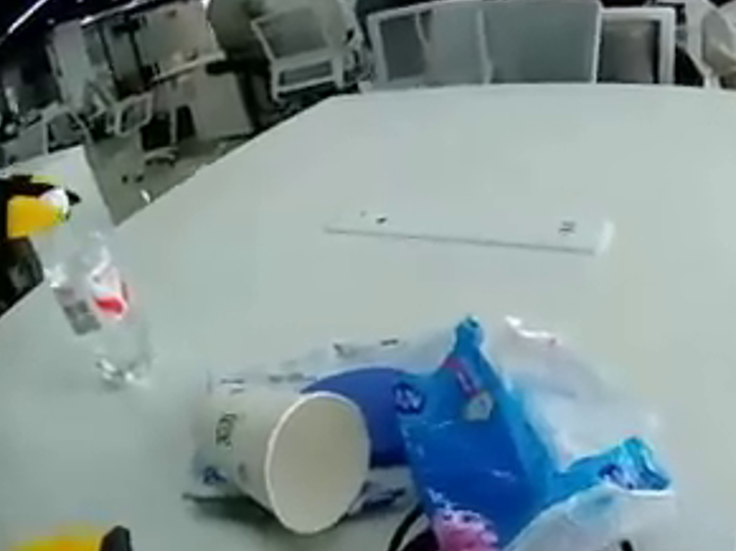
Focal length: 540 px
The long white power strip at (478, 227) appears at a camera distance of 53 centimetres.
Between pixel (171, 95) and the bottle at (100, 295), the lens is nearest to the bottle at (100, 295).
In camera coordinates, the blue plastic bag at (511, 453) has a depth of 21 centimetres.
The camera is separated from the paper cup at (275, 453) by 24 centimetres.
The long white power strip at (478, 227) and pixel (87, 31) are 575 centimetres apart.
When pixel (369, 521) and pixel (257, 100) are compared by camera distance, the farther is pixel (257, 100).
